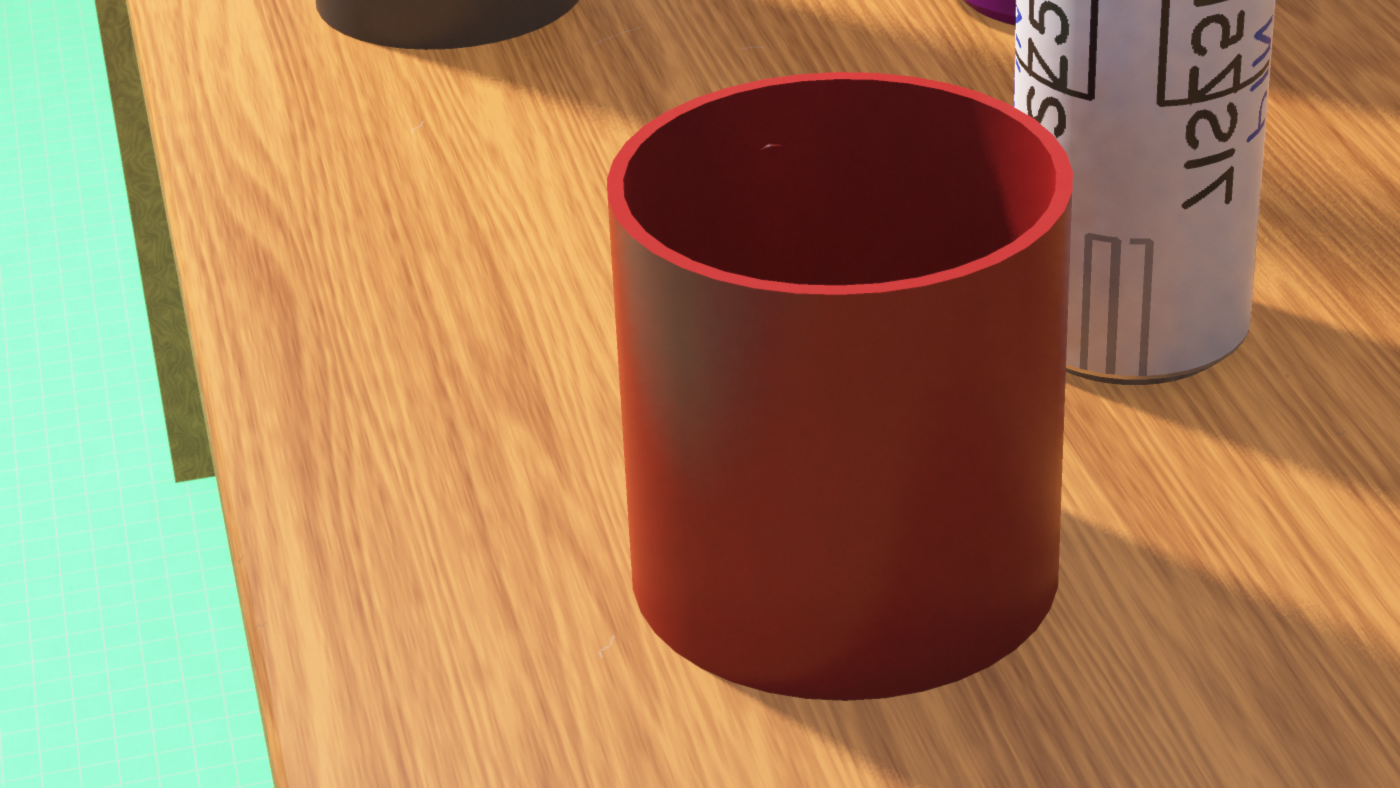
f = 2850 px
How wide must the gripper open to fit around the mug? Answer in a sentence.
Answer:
The physical width of the mug comes out to 81 millimetres.
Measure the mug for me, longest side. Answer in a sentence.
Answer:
The object referred to as the mug is roughly 121 millimetres long.
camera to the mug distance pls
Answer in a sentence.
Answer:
The estimated depth of the mug from the camera is 495 millimetres.
